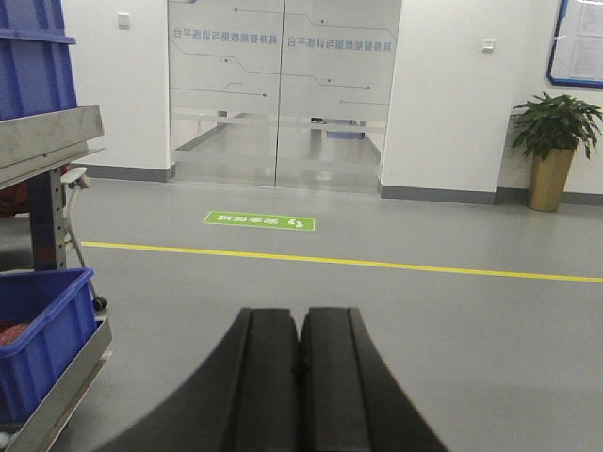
Guess how far the blue bin near 42,330 is from the lens. Answer in a sentence. The camera is 0.94 meters from the blue bin near 42,330.
Work out how far the point at 464,318 is from the plant near 551,141. Tell me briefly. 2.29 meters
Can you estimate how far the green sign near 259,221 is from the blue bin near 42,330? Tell me briefly. ~2.28 meters
Can you tell how far the metal rack near 47,141 is from the camera? Tell me briefly. 0.86 meters from the camera.
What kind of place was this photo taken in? An indoor workspace with a grey floor
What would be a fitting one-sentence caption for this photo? A robot's dark gripper points across an open indoor floor toward glass doors, with a rack to the left and a potted plant to the right.
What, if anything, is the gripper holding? The gripper isn't holding anything.
